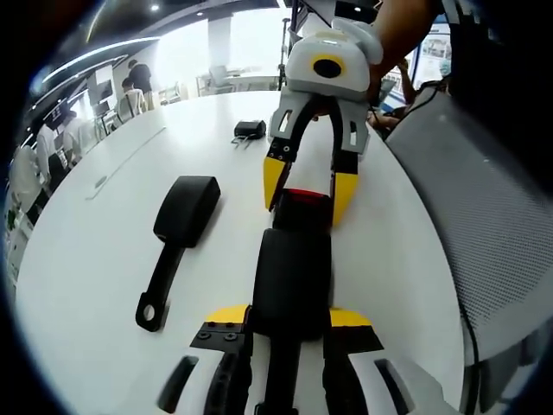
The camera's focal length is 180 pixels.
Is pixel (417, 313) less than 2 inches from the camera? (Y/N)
N
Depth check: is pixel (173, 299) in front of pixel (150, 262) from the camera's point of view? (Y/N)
Y
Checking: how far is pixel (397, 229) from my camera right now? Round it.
8 inches
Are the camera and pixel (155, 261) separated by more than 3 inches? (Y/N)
Y
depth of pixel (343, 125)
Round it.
6 inches
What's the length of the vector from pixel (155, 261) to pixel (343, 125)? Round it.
9 inches
